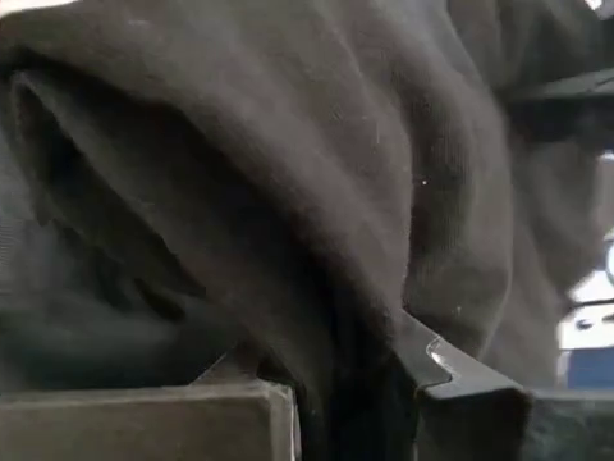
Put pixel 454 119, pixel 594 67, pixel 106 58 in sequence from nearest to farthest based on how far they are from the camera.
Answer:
1. pixel 106 58
2. pixel 454 119
3. pixel 594 67

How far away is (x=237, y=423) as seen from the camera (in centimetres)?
3.5

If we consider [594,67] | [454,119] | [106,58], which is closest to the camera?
[106,58]

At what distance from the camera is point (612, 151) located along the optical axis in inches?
7.77

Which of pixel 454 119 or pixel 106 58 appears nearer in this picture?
pixel 106 58

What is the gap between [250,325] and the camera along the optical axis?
0.080m

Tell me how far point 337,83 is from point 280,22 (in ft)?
0.066

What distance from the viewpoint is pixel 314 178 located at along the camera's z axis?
85mm

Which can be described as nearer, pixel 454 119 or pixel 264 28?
pixel 264 28

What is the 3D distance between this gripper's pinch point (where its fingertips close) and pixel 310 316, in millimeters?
24

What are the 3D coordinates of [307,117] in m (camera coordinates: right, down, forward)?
(0.000, -0.026, 0.096)

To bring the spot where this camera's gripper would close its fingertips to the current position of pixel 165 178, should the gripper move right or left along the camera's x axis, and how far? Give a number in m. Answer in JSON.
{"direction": "left", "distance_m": 0.035}

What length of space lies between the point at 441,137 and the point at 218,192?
0.261ft

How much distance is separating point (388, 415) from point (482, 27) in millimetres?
192

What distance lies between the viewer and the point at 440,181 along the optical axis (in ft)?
0.439

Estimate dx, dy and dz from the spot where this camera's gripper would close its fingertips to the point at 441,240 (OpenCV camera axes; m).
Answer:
(0.037, -0.017, 0.025)

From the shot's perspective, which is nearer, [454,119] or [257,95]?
[257,95]

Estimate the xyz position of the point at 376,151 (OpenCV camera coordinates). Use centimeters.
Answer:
(1.7, -2.0, 10.5)

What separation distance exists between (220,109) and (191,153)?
0.54 inches

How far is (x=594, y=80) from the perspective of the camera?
18.5 cm

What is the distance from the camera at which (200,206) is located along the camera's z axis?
86 millimetres

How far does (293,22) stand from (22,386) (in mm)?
137

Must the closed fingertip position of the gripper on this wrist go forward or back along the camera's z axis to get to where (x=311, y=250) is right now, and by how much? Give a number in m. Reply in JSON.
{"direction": "back", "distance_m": 0.026}

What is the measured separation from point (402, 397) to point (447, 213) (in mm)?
79

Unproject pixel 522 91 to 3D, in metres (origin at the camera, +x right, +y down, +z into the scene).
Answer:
(0.104, -0.067, 0.204)

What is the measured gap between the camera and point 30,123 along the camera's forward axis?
87 mm

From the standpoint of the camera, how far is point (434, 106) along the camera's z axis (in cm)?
13.2
